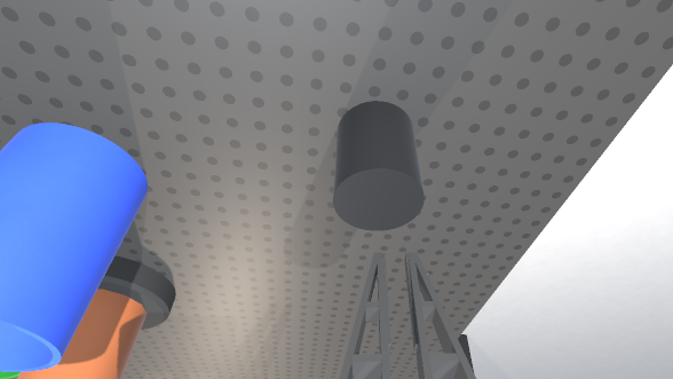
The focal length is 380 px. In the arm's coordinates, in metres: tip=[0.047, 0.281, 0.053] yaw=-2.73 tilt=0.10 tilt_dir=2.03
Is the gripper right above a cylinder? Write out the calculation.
Cylinder: at (377, 167)
Where the gripper would land: (389, 181)
Error right in the image ~ -0.005 m
Error up in the image ~ 0.008 m
Image right, in the arm's axes = (cos(yaw), sin(yaw)) = (cos(-2.73), sin(-2.73)) = (-0.916, -0.400)
Image up, in the arm's axes = (-sin(yaw), cos(yaw)) = (0.400, -0.916)
Move = error right * image right + error up * image up = -0.005 * (-0.916, -0.400) + 0.008 * (0.400, -0.916) = (0.008, -0.005) m
Goal = tip + move = (0.047, 0.281) + (0.008, -0.005) = (0.055, 0.276) m
Length of the move = sqrt(0.008**2 + (-0.005)**2) = 0.009 m
Lined up (within 0.02 m)? 0.009 < 0.02, so yes
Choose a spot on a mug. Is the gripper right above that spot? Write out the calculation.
Mug: at (57, 235)
Where the gripper would land: (389, 181)
Error right in the image ~ -0.143 m
Error up in the image ~ -0.018 m
Image right, in the arm's axes = (cos(yaw), sin(yaw)) = (cos(-2.73), sin(-2.73)) = (-0.916, -0.400)
Image up, in the arm's axes = (-sin(yaw), cos(yaw)) = (0.400, -0.916)
Move = error right * image right + error up * image up = -0.143 * (-0.916, -0.400) + (-0.018) * (0.400, -0.916) = (0.124, 0.074) m
Goal = tip + move = (0.047, 0.281) + (0.124, 0.074) = (0.171, 0.355) m
Length of the move = sqrt(0.124**2 + 0.074**2) = 0.144 m
Lined up (within 0.02 m)? 0.144 >= 0.02, so no
